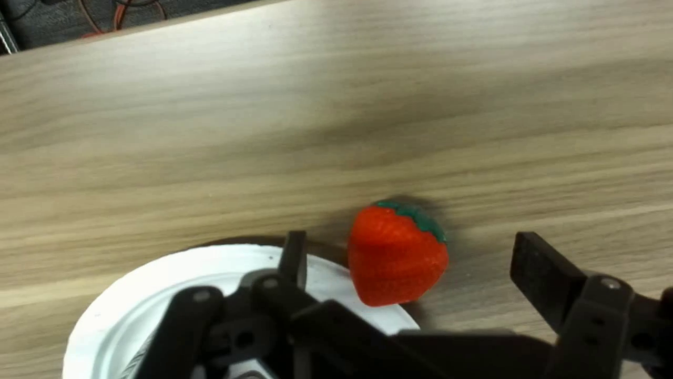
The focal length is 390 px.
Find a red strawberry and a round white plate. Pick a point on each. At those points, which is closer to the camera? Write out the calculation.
Red strawberry: pixel (398, 254), depth ~ 16.2 cm
Round white plate: pixel (120, 319), depth ~ 20.2 cm
Depths: 16.2 < 20.2
Closer: red strawberry
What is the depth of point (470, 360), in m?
0.087
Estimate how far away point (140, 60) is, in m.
0.181
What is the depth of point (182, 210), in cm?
20.4
